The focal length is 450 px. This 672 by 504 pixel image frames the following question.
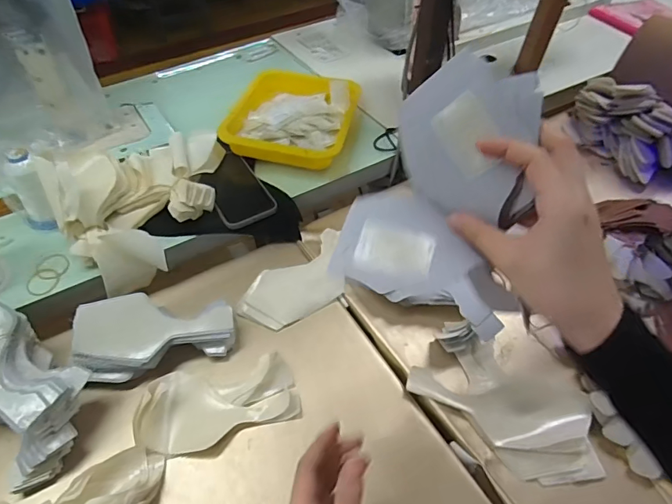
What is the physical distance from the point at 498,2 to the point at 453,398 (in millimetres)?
930

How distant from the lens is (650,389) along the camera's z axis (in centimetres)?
32.1

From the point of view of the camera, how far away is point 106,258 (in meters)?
0.550

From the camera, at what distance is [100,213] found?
600mm

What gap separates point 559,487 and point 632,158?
0.538 meters

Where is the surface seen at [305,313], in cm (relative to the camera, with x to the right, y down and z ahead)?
(-4.1, 7.9, 58.2)

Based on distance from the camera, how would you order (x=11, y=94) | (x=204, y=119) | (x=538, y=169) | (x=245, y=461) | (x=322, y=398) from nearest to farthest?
(x=538, y=169) < (x=245, y=461) < (x=322, y=398) < (x=11, y=94) < (x=204, y=119)

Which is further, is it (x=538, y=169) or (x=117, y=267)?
(x=117, y=267)

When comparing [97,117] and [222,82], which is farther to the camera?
[222,82]

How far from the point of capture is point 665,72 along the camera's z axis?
33.92 inches

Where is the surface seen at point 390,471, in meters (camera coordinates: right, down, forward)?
(0.053, 0.222, 0.465)

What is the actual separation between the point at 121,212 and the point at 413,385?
46.0cm

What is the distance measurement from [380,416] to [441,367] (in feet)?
0.294

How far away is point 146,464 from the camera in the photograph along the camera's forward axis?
453 mm

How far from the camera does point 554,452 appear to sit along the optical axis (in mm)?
465

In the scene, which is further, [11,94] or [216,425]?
[11,94]

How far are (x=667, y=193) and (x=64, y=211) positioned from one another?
877mm

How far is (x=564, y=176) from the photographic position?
305 millimetres

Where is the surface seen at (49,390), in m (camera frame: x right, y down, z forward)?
(-0.282, 0.136, 0.428)

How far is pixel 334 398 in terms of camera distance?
519mm

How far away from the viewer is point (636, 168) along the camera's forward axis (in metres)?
0.743

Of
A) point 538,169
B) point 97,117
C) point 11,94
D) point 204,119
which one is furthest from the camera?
point 204,119

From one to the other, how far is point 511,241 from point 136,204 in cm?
52.2
